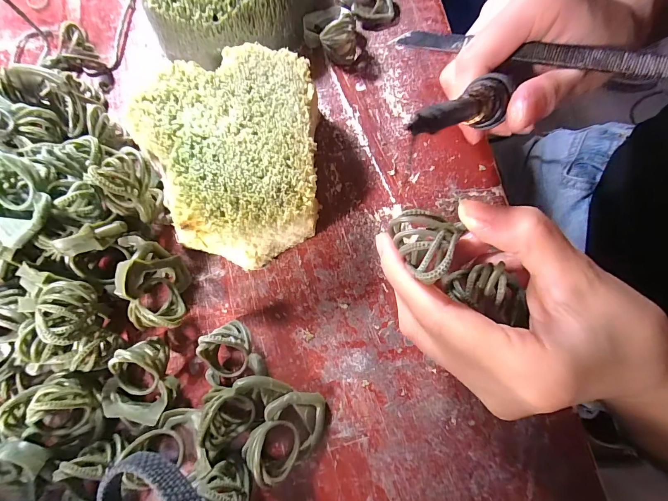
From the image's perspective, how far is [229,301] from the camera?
0.601 feet

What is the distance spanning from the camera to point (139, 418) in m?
0.157

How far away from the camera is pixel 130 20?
239 mm

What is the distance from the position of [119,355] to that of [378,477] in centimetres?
13.6

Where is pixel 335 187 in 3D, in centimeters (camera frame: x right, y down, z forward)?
(0.1, -3.9, 19.9)

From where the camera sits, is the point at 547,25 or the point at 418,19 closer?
the point at 547,25

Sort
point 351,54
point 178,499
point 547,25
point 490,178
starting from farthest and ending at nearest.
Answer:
point 351,54 > point 490,178 > point 547,25 > point 178,499

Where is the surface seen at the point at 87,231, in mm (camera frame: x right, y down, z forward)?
(-119, -9, 157)

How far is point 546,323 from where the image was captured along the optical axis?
120 mm

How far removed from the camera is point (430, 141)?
20.5 centimetres

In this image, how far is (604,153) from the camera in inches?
12.20

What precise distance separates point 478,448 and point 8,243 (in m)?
0.247

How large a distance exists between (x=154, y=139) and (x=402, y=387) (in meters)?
0.178

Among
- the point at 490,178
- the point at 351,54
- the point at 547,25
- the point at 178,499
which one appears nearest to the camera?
the point at 178,499

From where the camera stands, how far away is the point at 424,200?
0.195m

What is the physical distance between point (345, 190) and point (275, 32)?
11.1cm

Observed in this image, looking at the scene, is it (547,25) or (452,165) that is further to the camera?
(452,165)

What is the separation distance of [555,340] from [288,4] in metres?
0.232

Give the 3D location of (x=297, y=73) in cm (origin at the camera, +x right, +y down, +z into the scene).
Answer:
(-1.9, -9.4, 17.2)

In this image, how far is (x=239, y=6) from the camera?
7.37 inches

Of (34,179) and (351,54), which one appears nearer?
(34,179)

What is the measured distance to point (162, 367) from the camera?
0.162 m

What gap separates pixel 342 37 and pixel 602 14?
0.133m
